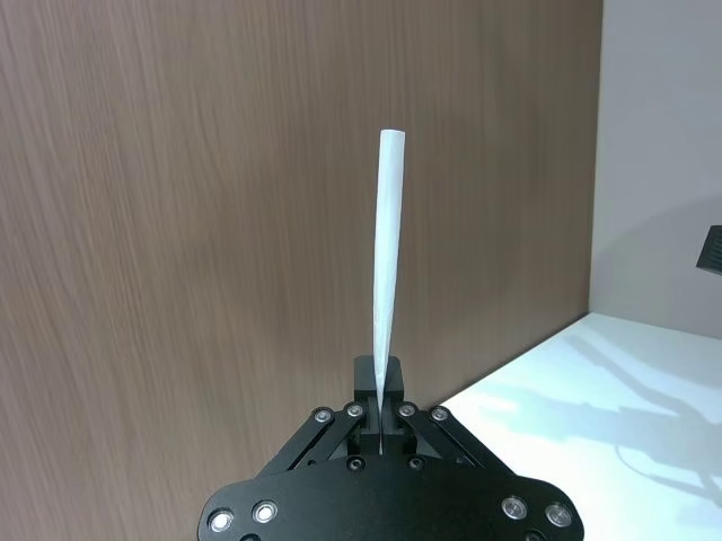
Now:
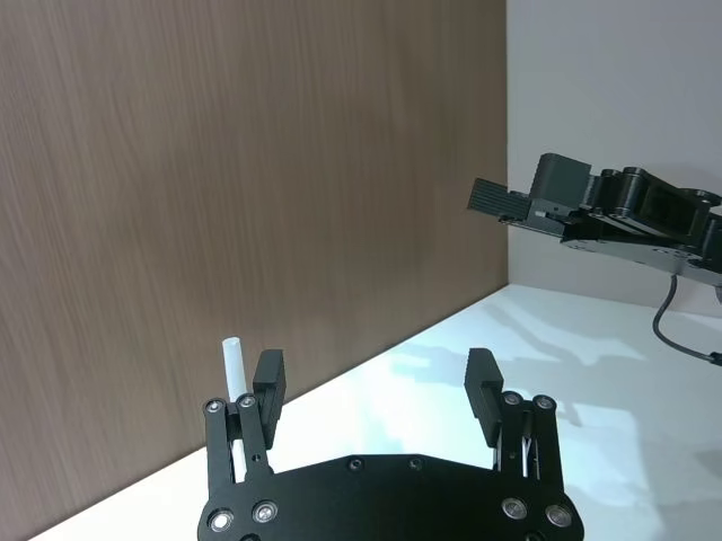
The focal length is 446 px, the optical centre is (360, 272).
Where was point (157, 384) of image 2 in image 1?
[228, 433]
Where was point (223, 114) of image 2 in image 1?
[313, 123]
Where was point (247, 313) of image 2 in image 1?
[326, 350]
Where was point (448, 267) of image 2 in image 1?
[531, 295]
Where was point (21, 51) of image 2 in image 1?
[102, 48]
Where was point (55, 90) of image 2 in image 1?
[136, 94]
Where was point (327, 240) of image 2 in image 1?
[413, 266]
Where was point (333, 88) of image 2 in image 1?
[428, 94]
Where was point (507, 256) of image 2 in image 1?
[589, 281]
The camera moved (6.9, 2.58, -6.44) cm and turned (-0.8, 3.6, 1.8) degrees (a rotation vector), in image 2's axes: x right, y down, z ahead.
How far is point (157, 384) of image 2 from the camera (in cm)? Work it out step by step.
In image 1: (228, 433)
Lens distortion: small
Without the rotation = (228, 433) rotated by (0.8, -3.6, -1.8) degrees = (203, 434)
Parallax in y = 434 - 384 = 50 px
Pixels from centre = 434 - 272 = 162 px
Depth = (focal length · move down - pixels from centre · move ahead) / parallax = (446 · 2.58 - 162 · (-6.44)) / 50 = (1150.68 - (-1043.28)) / 50 = 2193.96 / 50 = 43.9 cm
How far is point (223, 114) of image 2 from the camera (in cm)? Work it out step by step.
In image 1: (313, 123)
Lens distortion: small
Without the rotation = (313, 123) rotated by (0.8, -3.6, -1.8) degrees = (279, 117)
Parallax in x = 279 - 223 = 56 px
Pixels from centre = 279 - 360 = -81 px
Depth = (focal length · move right - pixels from centre · move ahead) / parallax = (446 · 6.9 - (-81) · (-6.44)) / 56 = (3077.4 - 521.64) / 56 = 2555.76 / 56 = 45.6 cm
